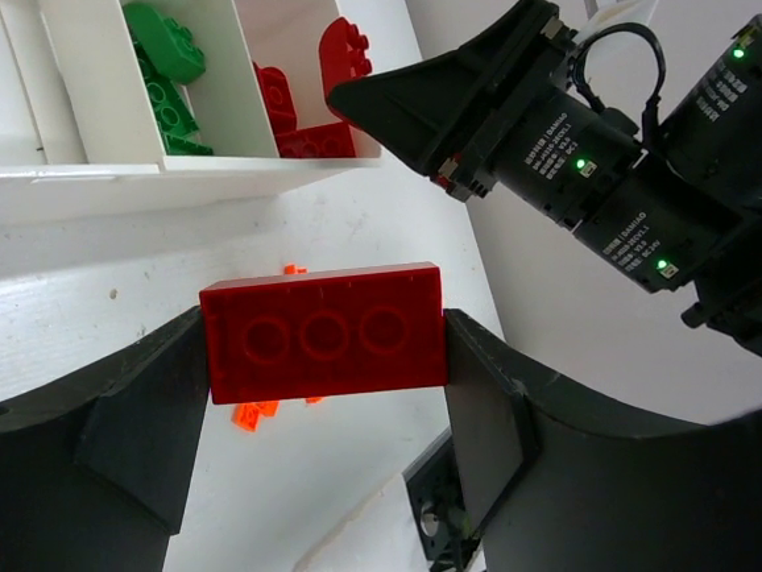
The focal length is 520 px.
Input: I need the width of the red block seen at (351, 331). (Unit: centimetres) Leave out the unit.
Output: 3.1
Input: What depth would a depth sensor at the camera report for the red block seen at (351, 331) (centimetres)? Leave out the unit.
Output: 12.9
